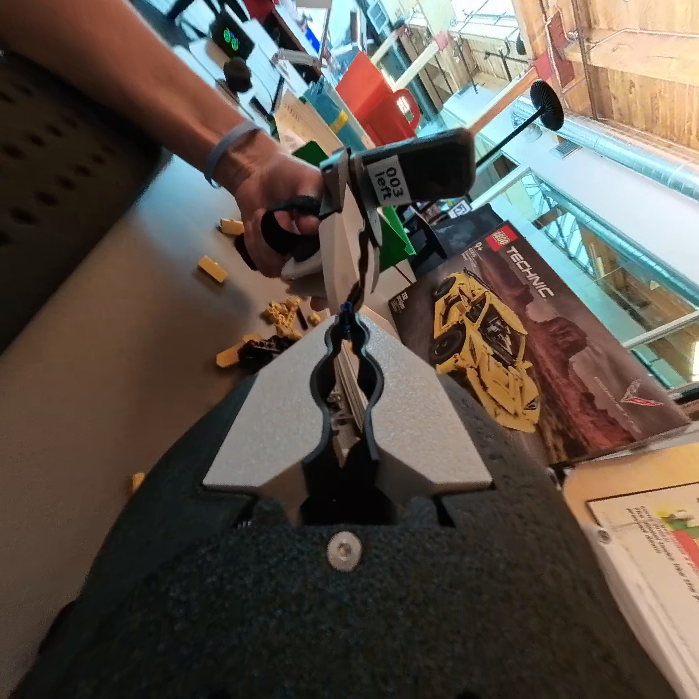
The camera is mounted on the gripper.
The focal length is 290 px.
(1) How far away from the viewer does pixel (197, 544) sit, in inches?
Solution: It's roughly 2.1 in from the lens.
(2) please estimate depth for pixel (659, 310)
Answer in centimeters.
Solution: That's 337.3 cm.
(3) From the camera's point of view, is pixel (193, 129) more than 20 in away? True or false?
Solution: false
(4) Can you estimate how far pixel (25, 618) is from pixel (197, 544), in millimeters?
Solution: Estimated: 117 mm.
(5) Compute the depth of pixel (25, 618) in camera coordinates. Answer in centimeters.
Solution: It's 10.4 cm away.
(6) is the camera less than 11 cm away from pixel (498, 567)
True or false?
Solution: true
